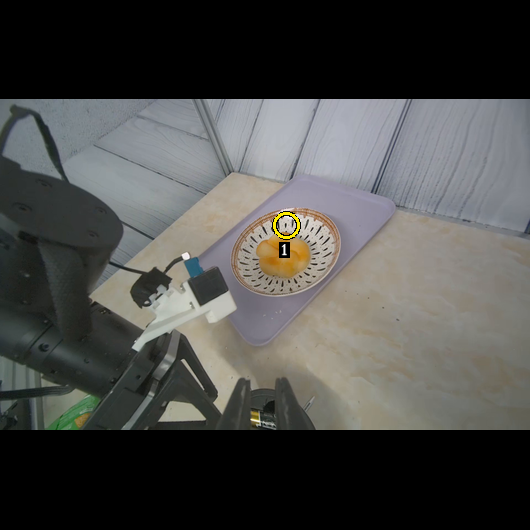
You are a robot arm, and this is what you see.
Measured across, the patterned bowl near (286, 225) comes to 7.6 inches.
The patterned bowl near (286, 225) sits 15.4 inches from the camera.
